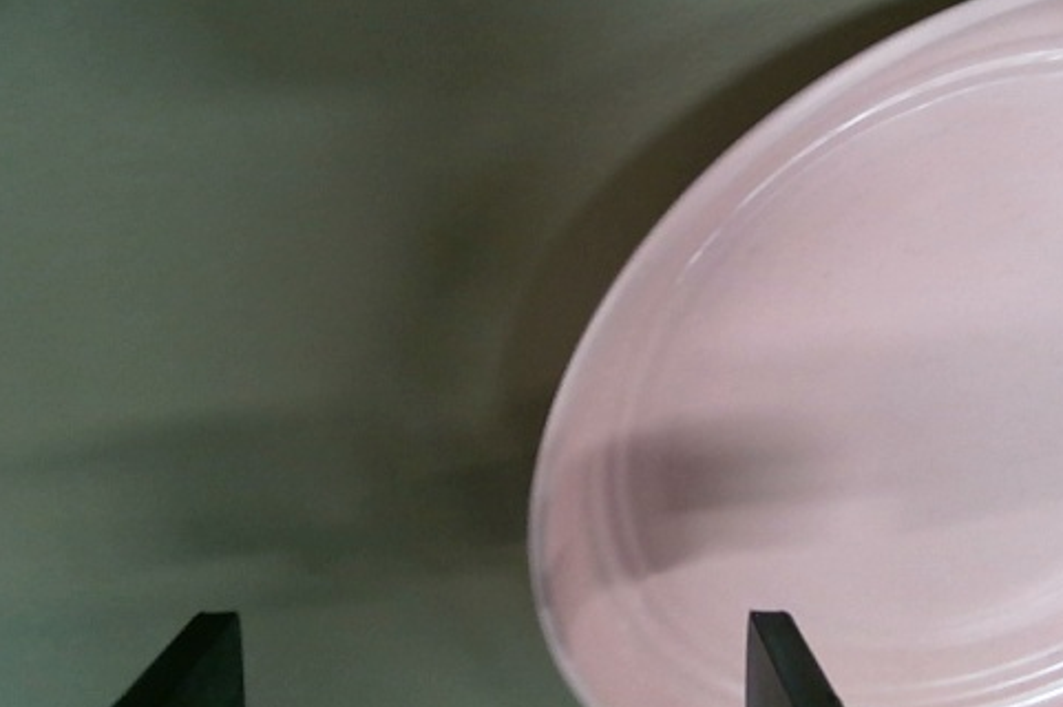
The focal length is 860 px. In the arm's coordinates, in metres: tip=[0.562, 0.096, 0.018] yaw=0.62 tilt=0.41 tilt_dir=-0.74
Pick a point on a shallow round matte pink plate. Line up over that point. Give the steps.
Shallow round matte pink plate: at (931, 367)
Spot straight below the gripper: (491, 538)
Error right in the image ~ 0.090 m
Error up in the image ~ 0.040 m
Image right, in the arm's axes = (cos(yaw), sin(yaw)) = (cos(0.62), sin(0.62)) = (0.814, 0.581)
Image up, in the arm's axes = (-sin(yaw), cos(yaw)) = (-0.581, 0.814)
Move = error right * image right + error up * image up = 0.090 * (0.814, 0.581) + 0.040 * (-0.581, 0.814) = (0.050, 0.085) m
Goal = tip + move = (0.562, 0.096) + (0.050, 0.085) = (0.612, 0.181) m
Length of the move = sqrt(0.050**2 + 0.085**2) = 0.099 m
Lined up to begin with (within 0.02 m)? 0.099 >= 0.02, so no
